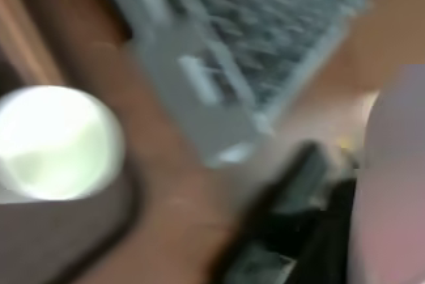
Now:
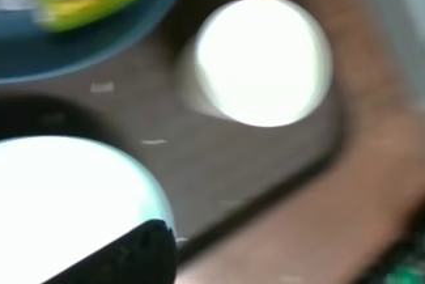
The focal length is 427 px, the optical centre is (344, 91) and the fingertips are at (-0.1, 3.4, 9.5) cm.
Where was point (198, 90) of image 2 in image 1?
out of view
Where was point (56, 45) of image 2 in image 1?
out of view
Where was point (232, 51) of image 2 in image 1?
[23, 136]
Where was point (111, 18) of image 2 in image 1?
out of view
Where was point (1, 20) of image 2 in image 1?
out of view
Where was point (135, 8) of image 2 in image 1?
out of view
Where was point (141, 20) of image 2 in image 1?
out of view
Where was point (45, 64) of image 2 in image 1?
out of view
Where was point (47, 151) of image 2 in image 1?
out of view
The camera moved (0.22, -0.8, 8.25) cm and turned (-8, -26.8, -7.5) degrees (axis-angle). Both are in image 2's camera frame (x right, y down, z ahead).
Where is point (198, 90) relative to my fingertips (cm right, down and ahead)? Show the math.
Match in image 1: out of view, so can't triangulate
Depth by eye ~ 24.5 cm
Right of the camera = (x - centre x) * depth / focal length = (198 - 344) * 24.5 / 427 = -8.4 cm
Down from the camera = (y - centre y) * depth / focal length = (90 - 91) * 24.5 / 427 = -0.1 cm
Offset = (right, down, depth) - fingertips = (-8.4, -0.1, 24.5) - (-0.1, 3.4, 9.5) = (-8.3, -3.5, 15.0) cm
Would the fingertips close on that exact spot? no
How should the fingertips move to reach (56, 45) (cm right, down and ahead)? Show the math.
Match in image 1: out of view, so can't triangulate
Depth by eye ~ 24.0 cm
Right of the camera ~ -16.4 cm
Down from the camera ~ -2.6 cm
Offset = (right, down, depth) - fingertips = (-16.4, -2.6, 24.0) - (-0.1, 3.4, 9.5) = (-16.3, -6.0, 14.5) cm
Would the fingertips close on that exact spot? no
